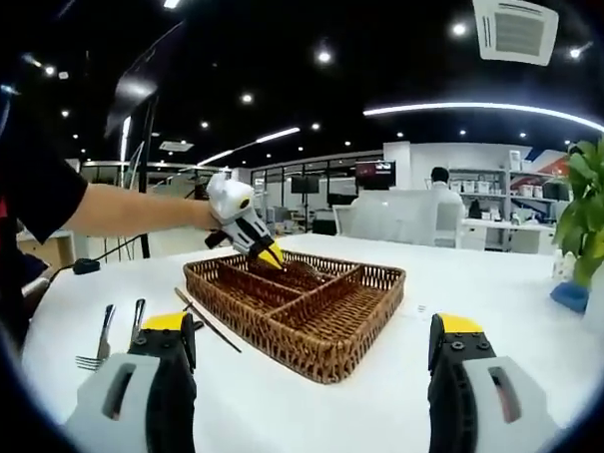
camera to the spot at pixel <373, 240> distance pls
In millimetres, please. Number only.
997
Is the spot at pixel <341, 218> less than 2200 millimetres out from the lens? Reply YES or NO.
YES
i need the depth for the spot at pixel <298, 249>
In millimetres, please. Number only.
778
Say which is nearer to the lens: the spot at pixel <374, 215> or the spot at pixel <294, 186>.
spot at pixel <374, 215>
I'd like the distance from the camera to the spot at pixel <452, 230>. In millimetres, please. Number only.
1731
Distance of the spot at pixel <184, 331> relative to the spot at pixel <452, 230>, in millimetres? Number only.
2279
